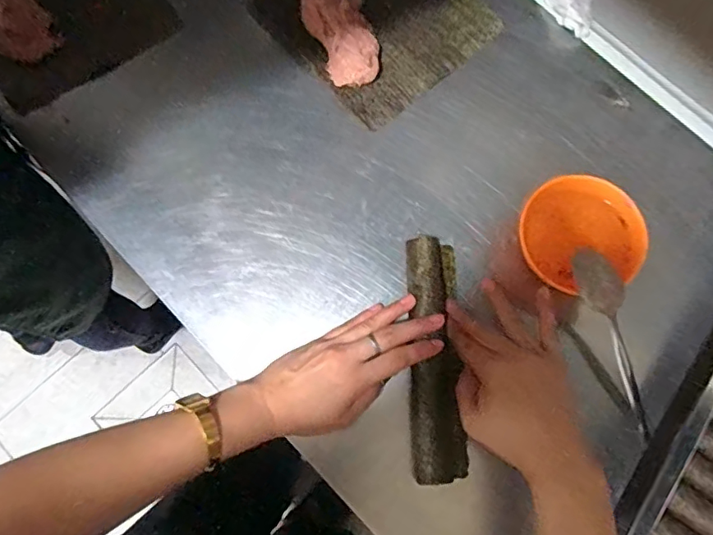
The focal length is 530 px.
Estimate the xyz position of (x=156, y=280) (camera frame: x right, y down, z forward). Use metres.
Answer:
(-0.180, 0.011, 0.476)

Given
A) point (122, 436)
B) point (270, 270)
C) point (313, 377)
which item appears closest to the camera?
point (122, 436)

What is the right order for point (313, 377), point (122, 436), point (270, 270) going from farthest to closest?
point (270, 270)
point (313, 377)
point (122, 436)

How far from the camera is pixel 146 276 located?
0.475m

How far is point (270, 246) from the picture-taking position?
1.600 ft

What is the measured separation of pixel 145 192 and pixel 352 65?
232mm

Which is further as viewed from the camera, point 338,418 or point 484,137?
point 484,137

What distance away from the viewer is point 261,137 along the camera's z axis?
19.83 inches

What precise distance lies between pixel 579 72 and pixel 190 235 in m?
0.416

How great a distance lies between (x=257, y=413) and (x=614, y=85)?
0.462 metres

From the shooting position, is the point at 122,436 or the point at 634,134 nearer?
the point at 122,436

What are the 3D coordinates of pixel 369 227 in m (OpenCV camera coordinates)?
(0.012, -0.037, 0.494)

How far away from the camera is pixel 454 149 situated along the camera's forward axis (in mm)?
513

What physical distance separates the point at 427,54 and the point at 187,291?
33.3cm

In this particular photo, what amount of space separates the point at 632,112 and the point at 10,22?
614mm

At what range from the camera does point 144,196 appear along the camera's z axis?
0.492 m

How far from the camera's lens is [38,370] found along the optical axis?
1.304 m

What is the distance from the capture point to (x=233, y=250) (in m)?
0.485

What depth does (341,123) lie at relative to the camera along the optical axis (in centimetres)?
51.0

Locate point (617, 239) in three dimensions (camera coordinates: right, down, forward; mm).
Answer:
(223, -24, 452)

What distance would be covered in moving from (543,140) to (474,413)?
281 millimetres

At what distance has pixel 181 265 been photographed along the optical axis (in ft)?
1.575

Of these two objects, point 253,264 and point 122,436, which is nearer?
point 122,436
